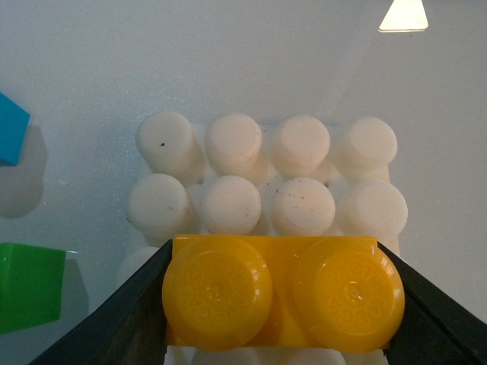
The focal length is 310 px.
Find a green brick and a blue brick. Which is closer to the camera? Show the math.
Green brick: pixel (28, 284), depth ≈ 11.4 cm
Blue brick: pixel (11, 129), depth ≈ 15.2 cm
Depths: 11.4 < 15.2
Closer to the camera: green brick
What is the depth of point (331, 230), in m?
0.13
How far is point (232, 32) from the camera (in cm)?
19.0
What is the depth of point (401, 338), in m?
0.08
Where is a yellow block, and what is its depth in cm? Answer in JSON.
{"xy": [282, 293], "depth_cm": 8.0}
